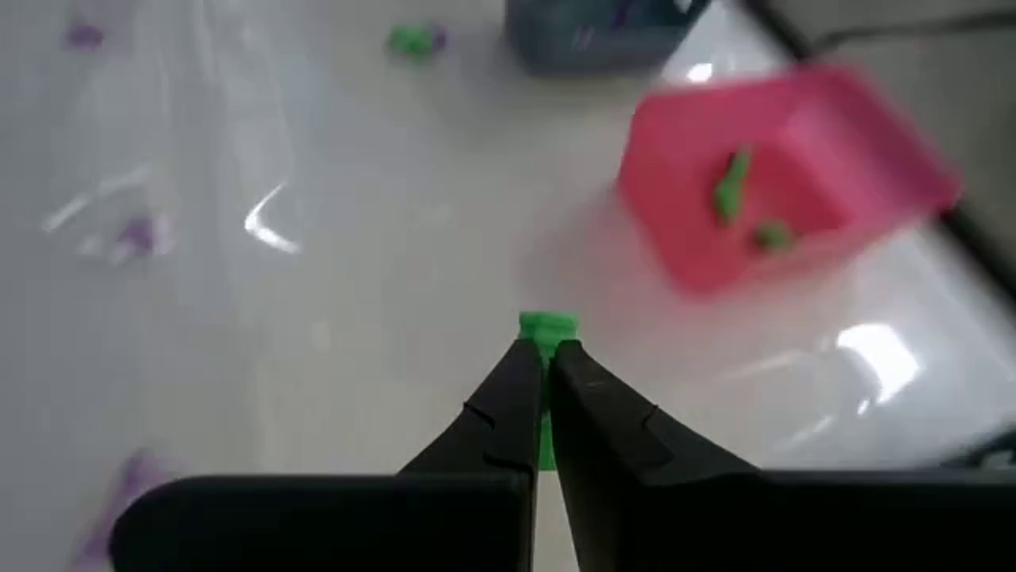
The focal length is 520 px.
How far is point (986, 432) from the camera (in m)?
0.315
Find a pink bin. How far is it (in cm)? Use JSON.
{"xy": [848, 177], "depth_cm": 37.8}
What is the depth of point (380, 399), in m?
0.270
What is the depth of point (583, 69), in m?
0.401
